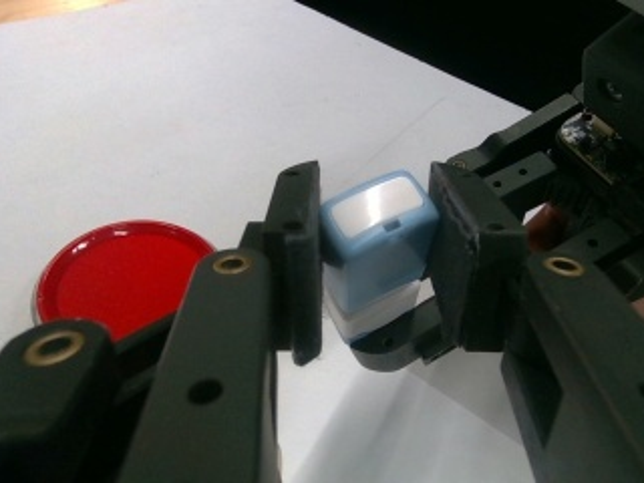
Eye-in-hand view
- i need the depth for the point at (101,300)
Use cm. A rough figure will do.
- 19 centimeters
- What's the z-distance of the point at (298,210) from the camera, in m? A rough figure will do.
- 0.08 meters
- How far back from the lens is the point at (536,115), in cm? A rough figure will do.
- 16 centimeters
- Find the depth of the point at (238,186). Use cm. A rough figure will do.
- 27 centimeters
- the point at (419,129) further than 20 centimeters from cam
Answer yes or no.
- yes
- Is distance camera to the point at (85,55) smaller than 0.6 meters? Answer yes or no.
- yes
